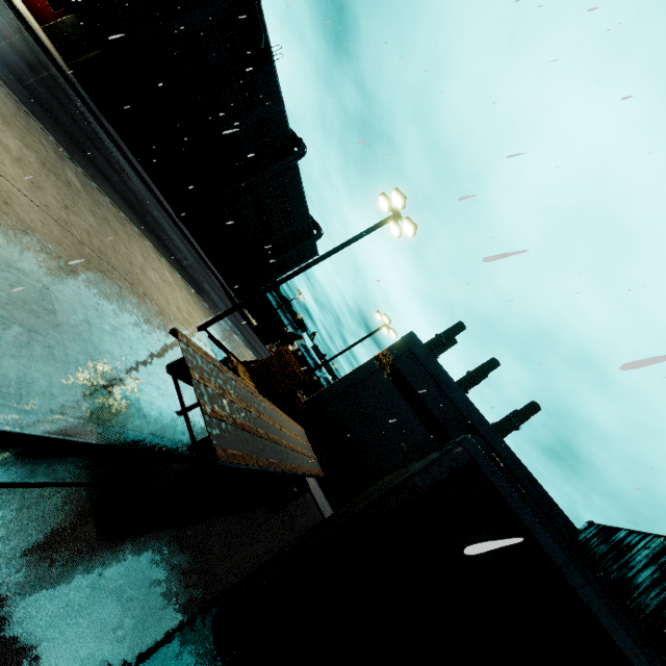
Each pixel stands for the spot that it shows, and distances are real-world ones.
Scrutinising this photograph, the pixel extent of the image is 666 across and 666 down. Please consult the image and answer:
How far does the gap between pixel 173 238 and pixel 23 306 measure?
22.5m

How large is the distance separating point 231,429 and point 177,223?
3193 cm

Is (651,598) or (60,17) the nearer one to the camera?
(651,598)

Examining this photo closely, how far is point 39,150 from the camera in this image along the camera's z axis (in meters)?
8.36

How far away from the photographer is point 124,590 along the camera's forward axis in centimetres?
374

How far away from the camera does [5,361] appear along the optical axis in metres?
3.67

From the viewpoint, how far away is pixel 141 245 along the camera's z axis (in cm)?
1270

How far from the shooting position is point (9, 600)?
270 cm

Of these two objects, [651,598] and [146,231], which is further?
[146,231]

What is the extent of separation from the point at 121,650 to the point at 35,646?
94cm

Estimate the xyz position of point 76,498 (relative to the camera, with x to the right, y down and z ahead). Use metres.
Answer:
(-2.96, 1.92, 3.85)

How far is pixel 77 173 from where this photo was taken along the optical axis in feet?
33.9

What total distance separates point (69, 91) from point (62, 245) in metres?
20.4

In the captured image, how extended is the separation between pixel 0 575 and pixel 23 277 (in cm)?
392

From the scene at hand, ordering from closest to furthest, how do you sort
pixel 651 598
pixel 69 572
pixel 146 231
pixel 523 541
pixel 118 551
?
pixel 523 541
pixel 69 572
pixel 118 551
pixel 651 598
pixel 146 231

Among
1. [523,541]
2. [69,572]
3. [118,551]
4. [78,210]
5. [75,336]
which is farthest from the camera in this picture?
[78,210]

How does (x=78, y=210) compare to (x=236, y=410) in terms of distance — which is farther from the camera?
(x=78, y=210)

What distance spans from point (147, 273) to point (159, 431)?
7.20m

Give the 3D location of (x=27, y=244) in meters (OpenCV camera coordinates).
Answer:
(-4.99, -1.45, 5.44)

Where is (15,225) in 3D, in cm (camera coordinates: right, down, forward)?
(-517, -175, 541)

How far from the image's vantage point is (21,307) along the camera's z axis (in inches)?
174

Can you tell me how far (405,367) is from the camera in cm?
2330

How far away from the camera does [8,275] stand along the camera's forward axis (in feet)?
15.0
